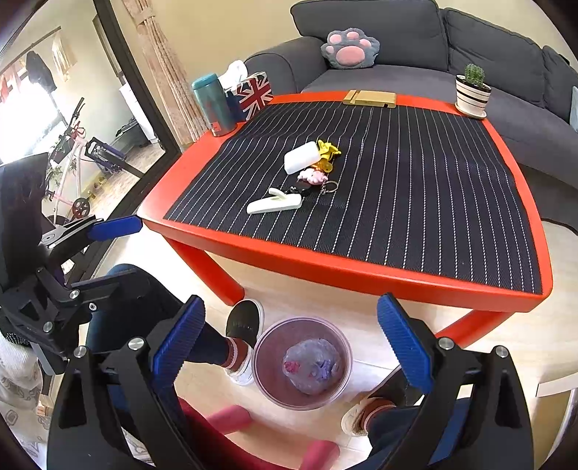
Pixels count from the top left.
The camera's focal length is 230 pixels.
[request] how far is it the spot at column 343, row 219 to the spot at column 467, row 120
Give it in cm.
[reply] 43.4 centimeters.
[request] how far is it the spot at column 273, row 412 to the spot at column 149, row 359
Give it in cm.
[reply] 64.7 centimeters.
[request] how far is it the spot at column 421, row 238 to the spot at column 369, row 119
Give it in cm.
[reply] 30.1 centimeters.
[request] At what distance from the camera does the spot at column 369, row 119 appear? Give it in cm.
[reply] 40.3 centimeters.
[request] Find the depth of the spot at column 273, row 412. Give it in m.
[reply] 0.508 meters.
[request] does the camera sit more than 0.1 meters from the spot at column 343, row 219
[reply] Yes.
